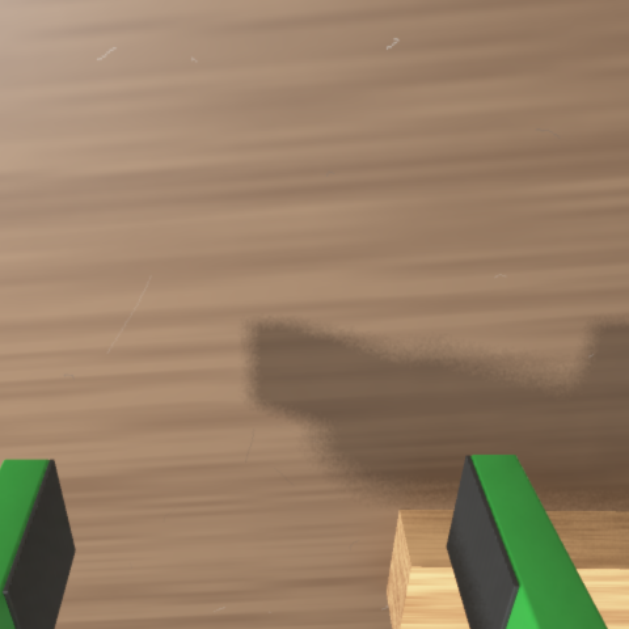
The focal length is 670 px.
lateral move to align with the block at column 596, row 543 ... 88 millimetres to the right
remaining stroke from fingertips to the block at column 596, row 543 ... 41 millimetres
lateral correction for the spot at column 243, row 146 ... 3 millimetres to the left
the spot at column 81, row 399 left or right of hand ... Left
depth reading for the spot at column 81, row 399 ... 165 millimetres
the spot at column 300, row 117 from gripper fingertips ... 71 millimetres
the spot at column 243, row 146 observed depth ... 131 millimetres
